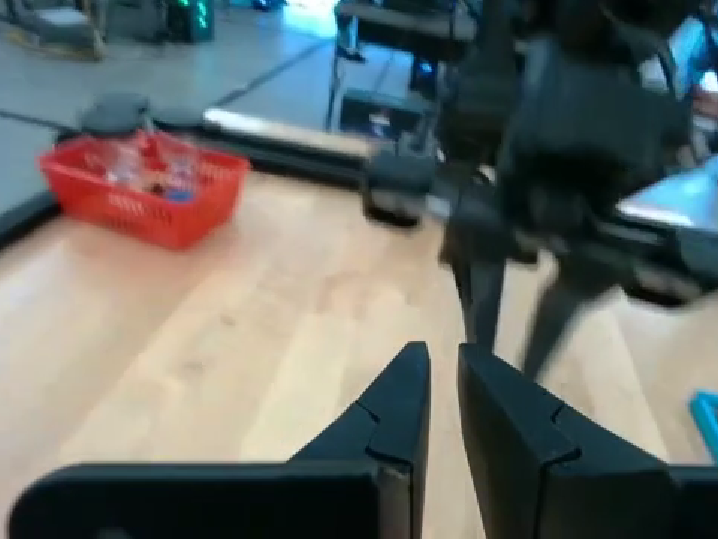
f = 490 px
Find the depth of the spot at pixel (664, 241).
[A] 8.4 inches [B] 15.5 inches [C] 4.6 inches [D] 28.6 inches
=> A
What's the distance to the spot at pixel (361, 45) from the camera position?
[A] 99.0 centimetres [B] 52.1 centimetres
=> A
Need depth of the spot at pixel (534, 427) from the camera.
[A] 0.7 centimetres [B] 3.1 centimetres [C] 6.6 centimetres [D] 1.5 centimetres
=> C
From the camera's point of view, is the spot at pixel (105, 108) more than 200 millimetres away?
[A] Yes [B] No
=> A
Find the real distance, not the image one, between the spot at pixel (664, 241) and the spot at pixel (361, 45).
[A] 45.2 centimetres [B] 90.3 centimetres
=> B
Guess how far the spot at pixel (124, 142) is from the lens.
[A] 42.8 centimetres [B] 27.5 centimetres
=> A
